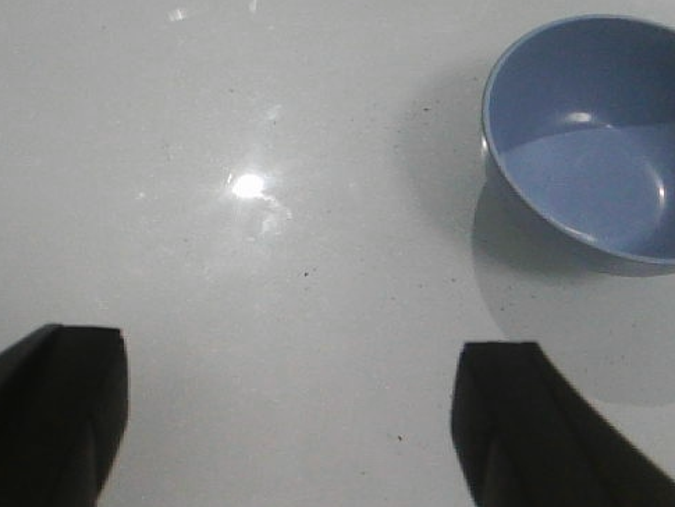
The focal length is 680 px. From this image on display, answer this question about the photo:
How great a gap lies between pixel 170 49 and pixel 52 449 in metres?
0.340

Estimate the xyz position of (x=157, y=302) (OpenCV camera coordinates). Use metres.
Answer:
(-0.085, 0.023, 0.319)

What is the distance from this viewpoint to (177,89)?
0.373 m

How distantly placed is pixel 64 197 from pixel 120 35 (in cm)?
11.0

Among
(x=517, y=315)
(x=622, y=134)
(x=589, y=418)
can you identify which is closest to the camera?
(x=589, y=418)

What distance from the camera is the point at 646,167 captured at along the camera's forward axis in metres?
0.367

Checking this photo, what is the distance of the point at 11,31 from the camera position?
1.254 ft

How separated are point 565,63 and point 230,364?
0.226 meters

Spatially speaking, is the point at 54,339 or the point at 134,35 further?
the point at 134,35

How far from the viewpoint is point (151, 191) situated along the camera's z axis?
34.4cm

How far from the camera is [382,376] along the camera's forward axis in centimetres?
31.3

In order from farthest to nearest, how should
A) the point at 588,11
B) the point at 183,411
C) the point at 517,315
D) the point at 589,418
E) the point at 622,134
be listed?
the point at 588,11 → the point at 622,134 → the point at 517,315 → the point at 183,411 → the point at 589,418

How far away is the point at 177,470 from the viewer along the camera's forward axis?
0.289 metres

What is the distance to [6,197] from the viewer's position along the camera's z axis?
1.104 ft

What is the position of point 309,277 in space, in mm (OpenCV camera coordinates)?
(-14, 12, 331)

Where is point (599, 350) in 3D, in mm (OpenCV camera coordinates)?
(121, 44, 327)

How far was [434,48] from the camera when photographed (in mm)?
399

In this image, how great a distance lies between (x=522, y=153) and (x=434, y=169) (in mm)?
48

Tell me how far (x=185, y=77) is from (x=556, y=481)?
0.339m

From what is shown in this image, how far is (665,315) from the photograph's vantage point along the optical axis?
0.338 metres

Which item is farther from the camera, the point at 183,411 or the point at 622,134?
the point at 622,134

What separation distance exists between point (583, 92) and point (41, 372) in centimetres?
33.9

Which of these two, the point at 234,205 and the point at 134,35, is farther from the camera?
the point at 134,35
